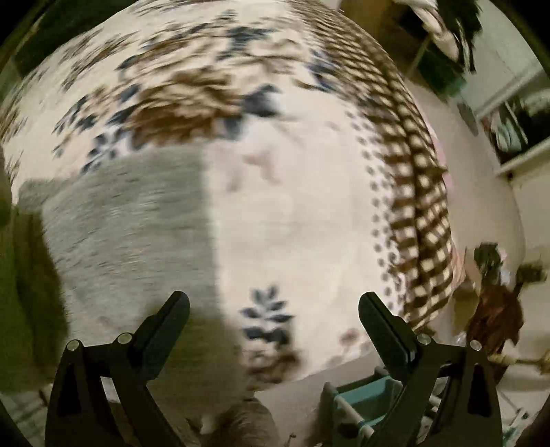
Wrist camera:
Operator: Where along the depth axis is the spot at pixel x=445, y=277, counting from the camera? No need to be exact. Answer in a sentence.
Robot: It's about 22 centimetres away.
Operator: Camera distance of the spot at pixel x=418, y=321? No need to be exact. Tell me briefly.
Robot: Approximately 21 centimetres.
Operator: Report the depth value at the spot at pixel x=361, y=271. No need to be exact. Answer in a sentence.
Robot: It's about 20 centimetres away.
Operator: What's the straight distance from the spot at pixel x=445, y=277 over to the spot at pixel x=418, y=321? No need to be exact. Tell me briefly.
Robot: approx 8 centimetres
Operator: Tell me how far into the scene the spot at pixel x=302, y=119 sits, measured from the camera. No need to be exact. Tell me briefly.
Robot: Close to 20 centimetres.
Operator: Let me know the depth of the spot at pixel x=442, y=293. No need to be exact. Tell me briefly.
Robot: Estimated at 22 centimetres.
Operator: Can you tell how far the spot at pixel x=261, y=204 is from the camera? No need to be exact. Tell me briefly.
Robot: Maybe 18 centimetres.
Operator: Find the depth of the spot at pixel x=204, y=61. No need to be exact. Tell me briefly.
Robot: Looks like 20 centimetres.
